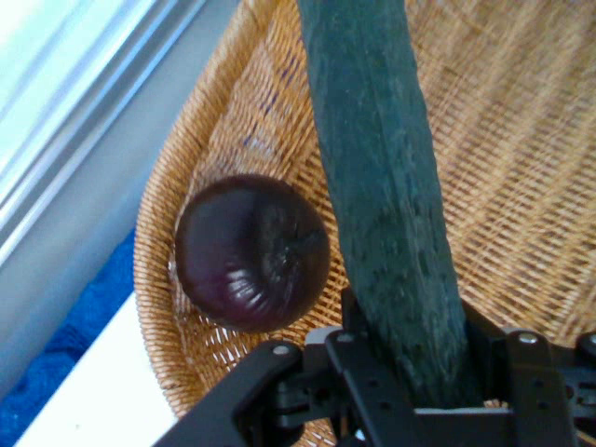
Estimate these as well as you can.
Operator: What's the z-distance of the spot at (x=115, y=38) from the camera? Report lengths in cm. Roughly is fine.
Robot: ~40 centimetres
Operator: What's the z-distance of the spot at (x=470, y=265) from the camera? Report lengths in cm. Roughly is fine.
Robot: ~31 centimetres
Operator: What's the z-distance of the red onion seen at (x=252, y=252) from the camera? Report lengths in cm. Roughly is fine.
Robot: ~26 centimetres
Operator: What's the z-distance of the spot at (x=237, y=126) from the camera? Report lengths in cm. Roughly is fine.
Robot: ~31 centimetres
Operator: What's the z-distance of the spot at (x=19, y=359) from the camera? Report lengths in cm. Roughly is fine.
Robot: ~59 centimetres
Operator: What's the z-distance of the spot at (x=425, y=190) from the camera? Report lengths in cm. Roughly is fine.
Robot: ~15 centimetres
